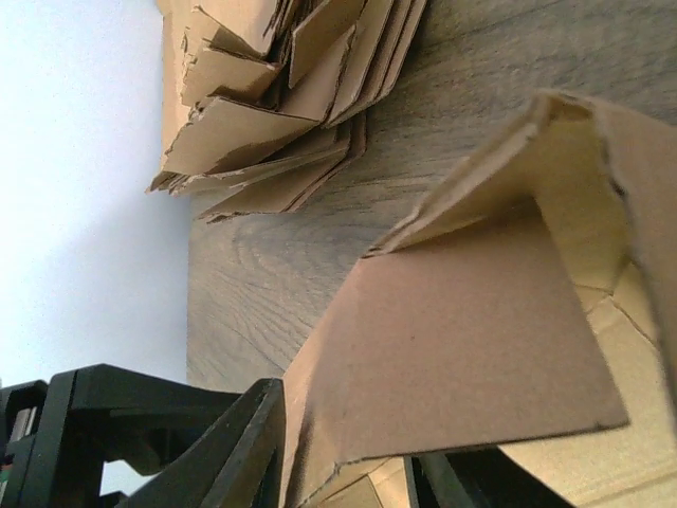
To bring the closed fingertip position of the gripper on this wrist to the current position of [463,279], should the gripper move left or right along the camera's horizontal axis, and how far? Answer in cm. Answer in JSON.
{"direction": "right", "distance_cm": 2.1}

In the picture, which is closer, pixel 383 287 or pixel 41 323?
pixel 383 287

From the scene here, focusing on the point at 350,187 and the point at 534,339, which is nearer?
the point at 534,339

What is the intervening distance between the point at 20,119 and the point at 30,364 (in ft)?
1.125

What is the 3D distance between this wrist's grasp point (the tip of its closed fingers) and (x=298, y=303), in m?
0.234

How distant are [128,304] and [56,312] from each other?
0.096m

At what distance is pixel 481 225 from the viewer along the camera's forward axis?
0.269 feet

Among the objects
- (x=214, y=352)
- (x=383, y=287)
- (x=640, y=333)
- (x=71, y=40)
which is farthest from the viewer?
(x=71, y=40)

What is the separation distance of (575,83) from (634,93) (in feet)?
0.067

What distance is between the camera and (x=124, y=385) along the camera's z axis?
150mm

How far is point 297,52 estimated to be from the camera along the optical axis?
19.8 centimetres

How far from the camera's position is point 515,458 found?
0.167m

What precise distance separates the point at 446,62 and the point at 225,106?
112mm

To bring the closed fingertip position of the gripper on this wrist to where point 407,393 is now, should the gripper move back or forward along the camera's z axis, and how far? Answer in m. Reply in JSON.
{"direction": "back", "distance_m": 0.033}

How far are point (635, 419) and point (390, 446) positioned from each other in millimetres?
118

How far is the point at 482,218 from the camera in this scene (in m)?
0.083

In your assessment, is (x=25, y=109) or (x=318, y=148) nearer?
(x=318, y=148)

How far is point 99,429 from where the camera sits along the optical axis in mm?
150

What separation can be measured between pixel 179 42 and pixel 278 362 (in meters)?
0.407

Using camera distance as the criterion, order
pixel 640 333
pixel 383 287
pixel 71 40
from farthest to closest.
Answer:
1. pixel 71 40
2. pixel 640 333
3. pixel 383 287

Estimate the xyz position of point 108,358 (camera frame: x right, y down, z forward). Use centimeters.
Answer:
(-35.7, 16.3, 64.0)

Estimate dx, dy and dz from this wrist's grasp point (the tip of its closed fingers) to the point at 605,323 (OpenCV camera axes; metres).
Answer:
(0.089, -0.011, 0.043)

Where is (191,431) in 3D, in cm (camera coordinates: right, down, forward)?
(-6.3, 7.7, 17.8)

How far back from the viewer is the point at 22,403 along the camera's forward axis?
0.147 meters

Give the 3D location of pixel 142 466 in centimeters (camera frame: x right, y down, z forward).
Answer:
(-8.3, 9.1, 17.5)

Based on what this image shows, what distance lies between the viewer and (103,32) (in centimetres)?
59.7

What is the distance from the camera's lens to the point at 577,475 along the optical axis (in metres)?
0.146
